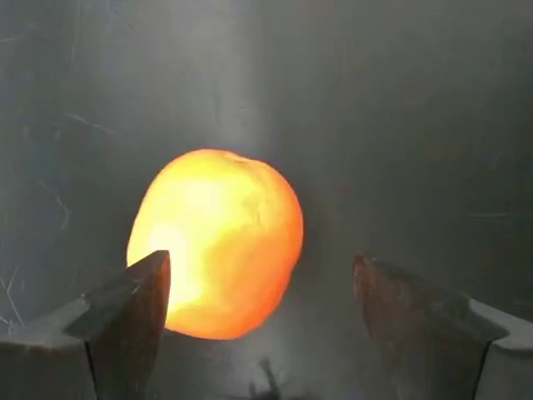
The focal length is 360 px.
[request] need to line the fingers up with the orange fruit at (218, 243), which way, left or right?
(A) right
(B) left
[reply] B
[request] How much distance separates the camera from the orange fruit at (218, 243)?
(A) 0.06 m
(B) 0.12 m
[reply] B
